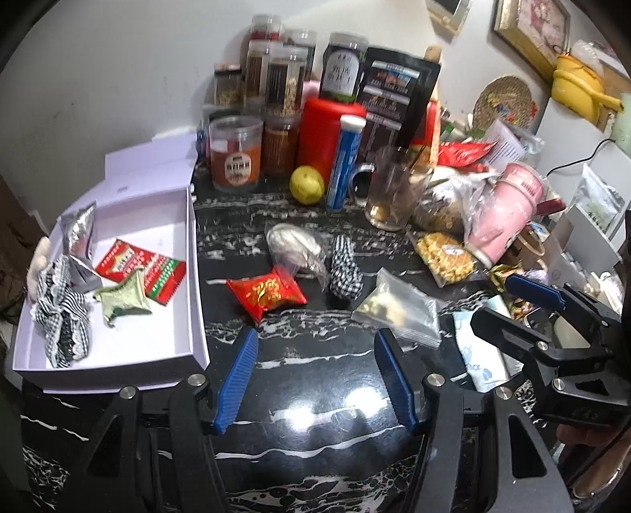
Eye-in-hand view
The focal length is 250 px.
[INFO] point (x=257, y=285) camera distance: 22.5 centimeters
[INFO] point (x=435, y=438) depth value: 4.7 centimeters
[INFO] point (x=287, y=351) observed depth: 21.6 centimeters
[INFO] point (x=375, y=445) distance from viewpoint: 16.1 centimeters
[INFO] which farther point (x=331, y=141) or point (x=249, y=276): Point (x=331, y=141)
